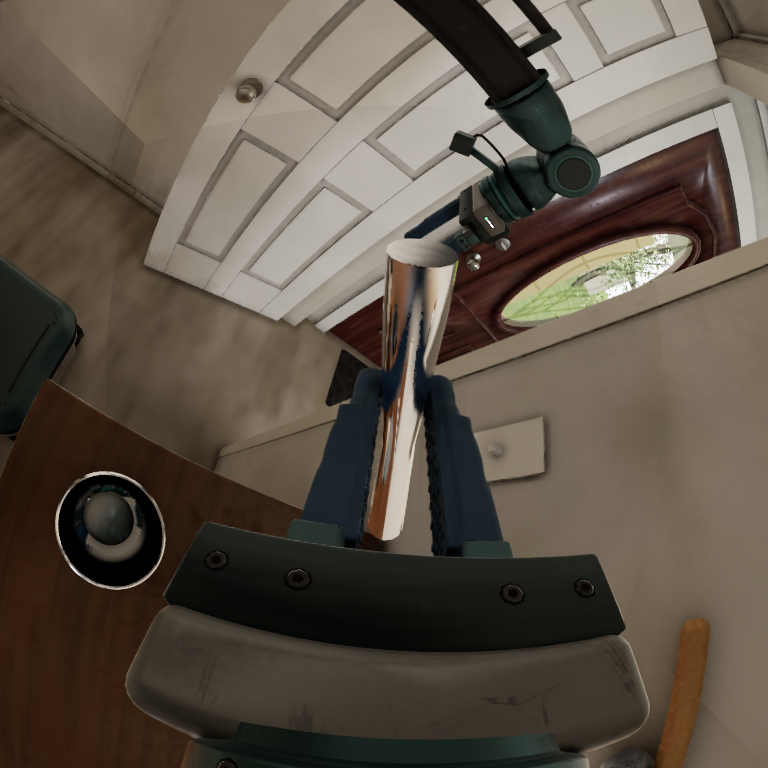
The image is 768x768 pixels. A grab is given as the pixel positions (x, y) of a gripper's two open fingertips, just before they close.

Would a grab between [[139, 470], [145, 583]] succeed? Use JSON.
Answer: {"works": true}

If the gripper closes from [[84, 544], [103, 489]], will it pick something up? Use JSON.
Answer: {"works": false, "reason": "too_narrow"}

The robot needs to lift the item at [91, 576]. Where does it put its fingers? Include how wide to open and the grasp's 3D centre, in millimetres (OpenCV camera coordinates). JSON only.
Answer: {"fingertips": [[71, 571], [119, 463]], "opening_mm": 89, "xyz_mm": [-199, 91, 173]}

